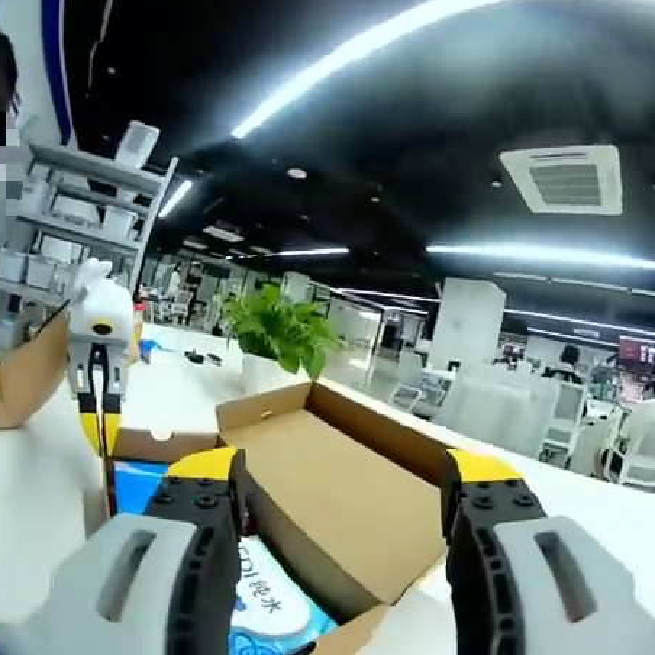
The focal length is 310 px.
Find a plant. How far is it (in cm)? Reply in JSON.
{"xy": [283, 331], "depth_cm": 81.8}
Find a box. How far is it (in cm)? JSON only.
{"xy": [344, 497], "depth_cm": 25.1}
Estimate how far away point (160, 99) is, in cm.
201.7
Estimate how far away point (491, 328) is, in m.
4.55
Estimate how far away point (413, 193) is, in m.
3.00
